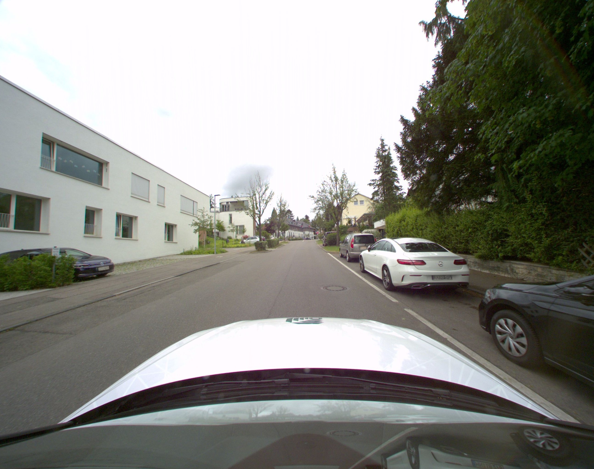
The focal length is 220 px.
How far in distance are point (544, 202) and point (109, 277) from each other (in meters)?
15.4

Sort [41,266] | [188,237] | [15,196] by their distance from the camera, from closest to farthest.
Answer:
[41,266] → [15,196] → [188,237]

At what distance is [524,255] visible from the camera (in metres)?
6.47

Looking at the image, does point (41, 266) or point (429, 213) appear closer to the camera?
point (41, 266)

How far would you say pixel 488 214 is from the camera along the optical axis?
286 inches

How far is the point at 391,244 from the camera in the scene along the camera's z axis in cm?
651

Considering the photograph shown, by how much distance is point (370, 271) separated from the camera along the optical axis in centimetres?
777

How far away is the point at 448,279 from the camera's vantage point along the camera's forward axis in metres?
5.09

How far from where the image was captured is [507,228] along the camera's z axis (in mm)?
6537

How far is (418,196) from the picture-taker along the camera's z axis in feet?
38.2

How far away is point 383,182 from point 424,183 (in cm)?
1264

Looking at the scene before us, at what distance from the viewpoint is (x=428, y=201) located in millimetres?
10407

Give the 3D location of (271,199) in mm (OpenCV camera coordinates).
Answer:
(-3228, -3611, 24350)

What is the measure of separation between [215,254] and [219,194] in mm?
6016

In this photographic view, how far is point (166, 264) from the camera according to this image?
14.0 m

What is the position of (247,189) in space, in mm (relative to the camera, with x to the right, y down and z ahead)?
(-5520, -4495, 22951)

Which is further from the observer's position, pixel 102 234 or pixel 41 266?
pixel 102 234

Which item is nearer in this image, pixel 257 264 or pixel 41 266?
pixel 41 266

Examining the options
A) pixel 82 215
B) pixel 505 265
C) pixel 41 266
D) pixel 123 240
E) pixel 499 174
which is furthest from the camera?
pixel 123 240

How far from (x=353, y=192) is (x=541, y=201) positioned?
62.8 feet

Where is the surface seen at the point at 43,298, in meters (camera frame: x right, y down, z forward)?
(-7.45, 1.87, 6.42)

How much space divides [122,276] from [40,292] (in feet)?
9.20

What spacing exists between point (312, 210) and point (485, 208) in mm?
18066
